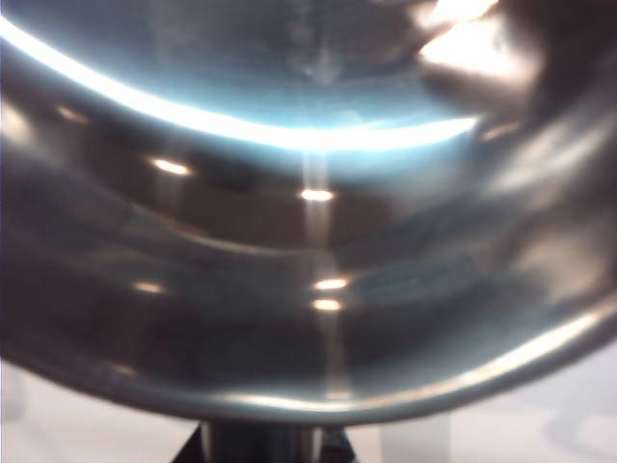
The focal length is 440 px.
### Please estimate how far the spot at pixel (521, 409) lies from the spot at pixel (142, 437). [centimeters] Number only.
13.1

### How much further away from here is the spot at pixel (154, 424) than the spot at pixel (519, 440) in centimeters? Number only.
2.1

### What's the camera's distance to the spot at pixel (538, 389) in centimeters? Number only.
12.6

